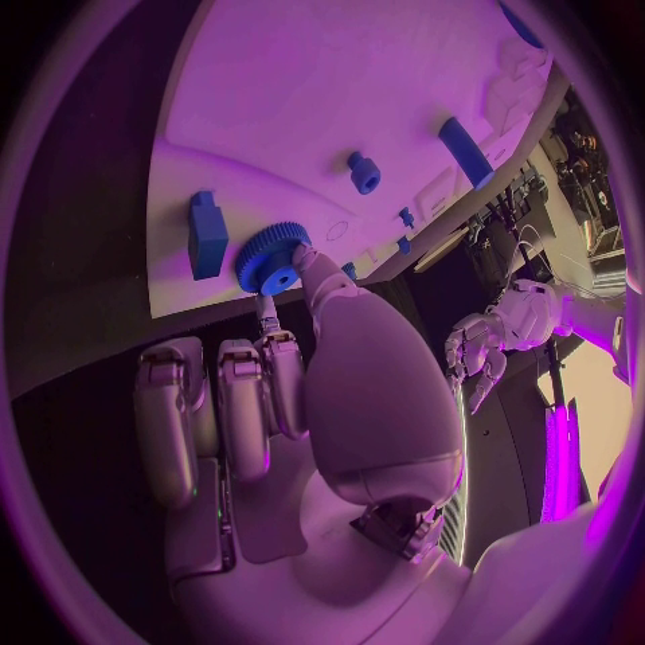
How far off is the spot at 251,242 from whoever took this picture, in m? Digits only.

0.110

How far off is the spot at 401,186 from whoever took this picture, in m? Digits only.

0.137

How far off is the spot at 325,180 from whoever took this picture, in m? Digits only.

0.094

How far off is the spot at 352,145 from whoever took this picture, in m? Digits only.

0.079

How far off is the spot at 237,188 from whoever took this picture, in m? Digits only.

0.074

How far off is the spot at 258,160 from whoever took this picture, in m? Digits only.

0.065

